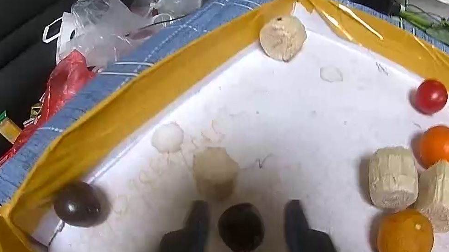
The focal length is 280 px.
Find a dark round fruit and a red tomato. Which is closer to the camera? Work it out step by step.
Dark round fruit: at (241, 227), depth ≈ 12.5 cm
Red tomato: at (430, 95), depth ≈ 19.4 cm
Comparison: 12.5 < 19.4
Answer: dark round fruit
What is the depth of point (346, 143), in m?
0.182
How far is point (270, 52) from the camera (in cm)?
23.4
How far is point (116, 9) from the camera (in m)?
0.544
